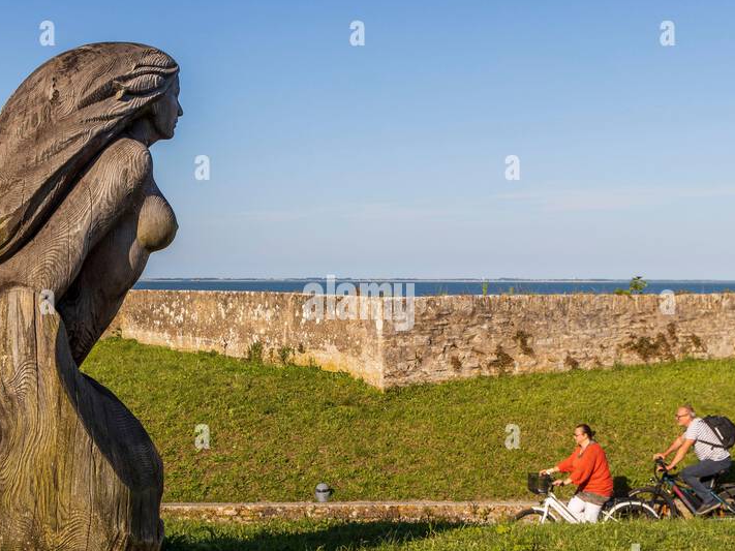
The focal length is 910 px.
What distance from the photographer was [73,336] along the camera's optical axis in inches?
181

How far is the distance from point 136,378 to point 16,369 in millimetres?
11611

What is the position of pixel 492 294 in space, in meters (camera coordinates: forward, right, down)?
(16.33, 2.25, 0.35)

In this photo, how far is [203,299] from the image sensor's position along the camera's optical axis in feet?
63.4

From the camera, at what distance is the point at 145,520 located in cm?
451

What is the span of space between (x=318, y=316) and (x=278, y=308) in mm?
1132

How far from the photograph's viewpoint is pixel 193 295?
782 inches

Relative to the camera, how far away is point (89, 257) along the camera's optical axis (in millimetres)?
4533

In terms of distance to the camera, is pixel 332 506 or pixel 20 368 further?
pixel 332 506

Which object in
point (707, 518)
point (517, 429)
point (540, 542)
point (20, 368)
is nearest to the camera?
point (20, 368)

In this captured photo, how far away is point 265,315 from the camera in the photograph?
57.3ft

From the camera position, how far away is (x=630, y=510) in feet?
28.5

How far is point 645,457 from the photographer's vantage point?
1249cm

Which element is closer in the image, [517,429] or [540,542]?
[540,542]

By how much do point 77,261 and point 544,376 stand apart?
13.1 metres

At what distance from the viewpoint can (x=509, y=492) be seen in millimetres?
11295

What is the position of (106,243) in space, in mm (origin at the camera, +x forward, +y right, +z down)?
(4509, -1293, -155)

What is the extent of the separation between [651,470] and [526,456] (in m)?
1.67

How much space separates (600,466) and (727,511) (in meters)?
1.94

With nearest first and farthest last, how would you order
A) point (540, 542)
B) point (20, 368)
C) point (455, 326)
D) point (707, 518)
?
point (20, 368), point (540, 542), point (707, 518), point (455, 326)

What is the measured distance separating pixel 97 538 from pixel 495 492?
7.71m

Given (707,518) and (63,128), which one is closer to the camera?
(63,128)

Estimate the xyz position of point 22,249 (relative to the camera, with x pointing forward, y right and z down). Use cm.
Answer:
(428, -163, -12)
